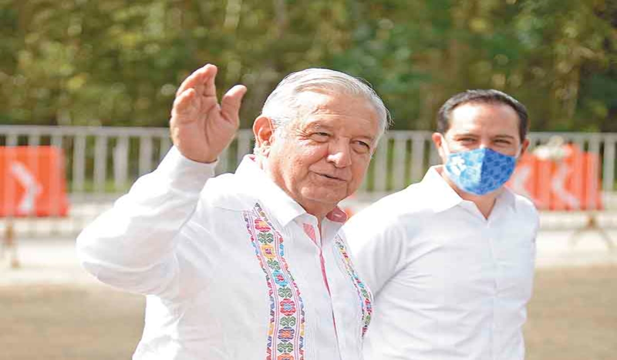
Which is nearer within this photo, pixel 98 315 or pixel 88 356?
pixel 88 356

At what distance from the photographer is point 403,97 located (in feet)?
84.7

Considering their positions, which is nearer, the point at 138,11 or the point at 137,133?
the point at 137,133

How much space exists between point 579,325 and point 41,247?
19.3 ft

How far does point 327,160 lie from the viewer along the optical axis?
266cm

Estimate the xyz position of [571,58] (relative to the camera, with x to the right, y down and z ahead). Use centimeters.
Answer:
(196, -90, 862)

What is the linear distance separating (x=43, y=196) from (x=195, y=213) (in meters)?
10.4

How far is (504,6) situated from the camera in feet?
34.9

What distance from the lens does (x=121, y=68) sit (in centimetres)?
2598

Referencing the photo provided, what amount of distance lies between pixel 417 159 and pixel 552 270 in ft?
8.31

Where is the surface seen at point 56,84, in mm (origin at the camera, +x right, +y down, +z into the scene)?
(-5501, -2085, 25312)

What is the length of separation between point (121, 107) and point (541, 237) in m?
14.2

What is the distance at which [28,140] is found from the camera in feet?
41.7

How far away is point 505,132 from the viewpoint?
4074 millimetres

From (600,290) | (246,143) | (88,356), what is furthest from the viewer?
(246,143)

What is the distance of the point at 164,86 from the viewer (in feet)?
85.0

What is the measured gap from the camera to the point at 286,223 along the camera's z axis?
2609 millimetres

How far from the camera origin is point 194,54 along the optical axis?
992 inches

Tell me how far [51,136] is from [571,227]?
253 inches

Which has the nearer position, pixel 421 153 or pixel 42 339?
pixel 42 339

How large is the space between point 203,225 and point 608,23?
14.6 ft

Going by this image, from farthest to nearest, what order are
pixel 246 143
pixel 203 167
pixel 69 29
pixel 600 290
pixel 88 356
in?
1. pixel 69 29
2. pixel 246 143
3. pixel 600 290
4. pixel 88 356
5. pixel 203 167

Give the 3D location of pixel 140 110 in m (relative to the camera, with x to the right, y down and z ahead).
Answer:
(-3.78, -1.55, 25.98)
